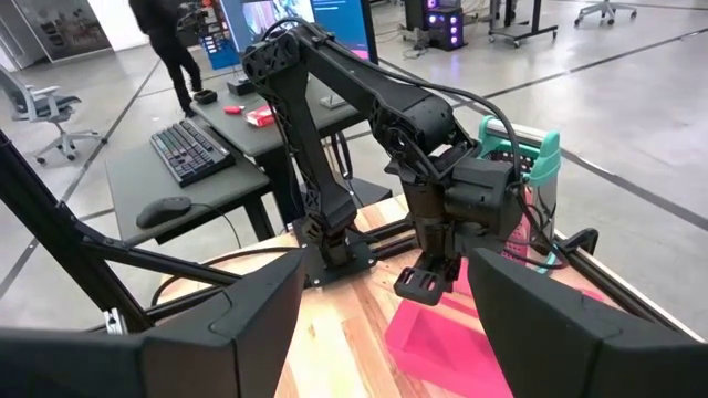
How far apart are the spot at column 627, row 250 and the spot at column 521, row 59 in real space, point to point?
about 3024 mm

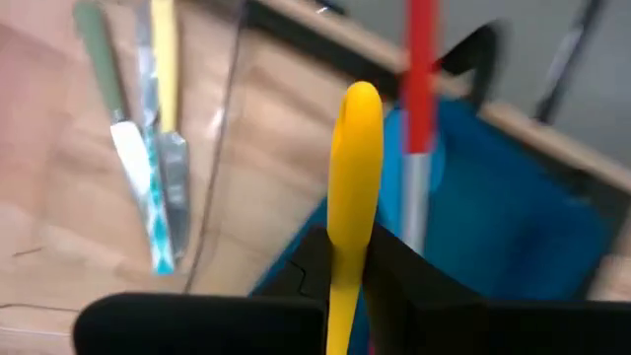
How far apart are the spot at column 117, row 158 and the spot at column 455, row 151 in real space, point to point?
about 299 mm

